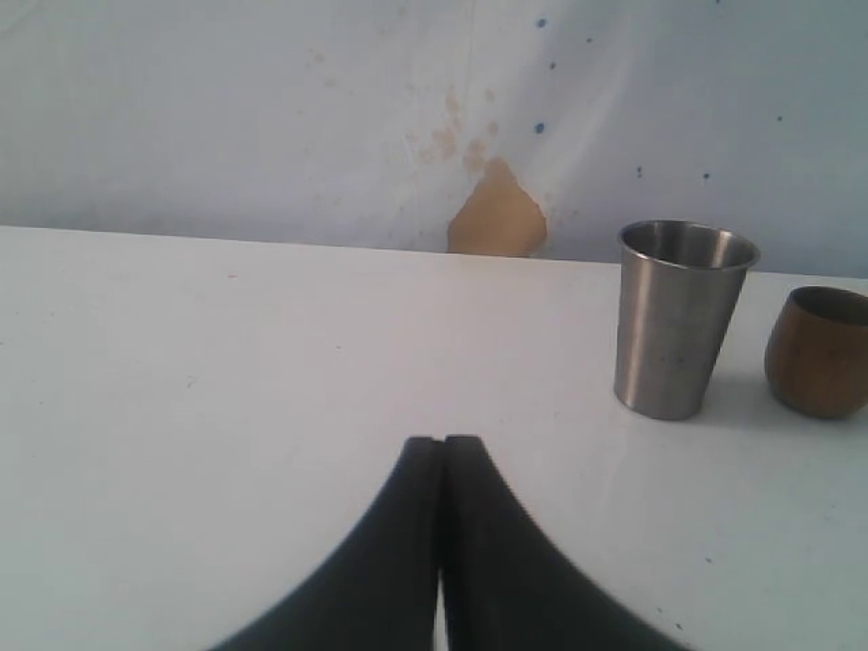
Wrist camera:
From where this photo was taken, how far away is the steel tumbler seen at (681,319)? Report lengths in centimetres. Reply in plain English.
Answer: The steel tumbler seen at (681,319) has a depth from the camera of 43.7 cm.
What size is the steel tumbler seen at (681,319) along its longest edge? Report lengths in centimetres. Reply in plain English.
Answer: In the real world, the longest dimension of the steel tumbler seen at (681,319) is about 14.4 cm.
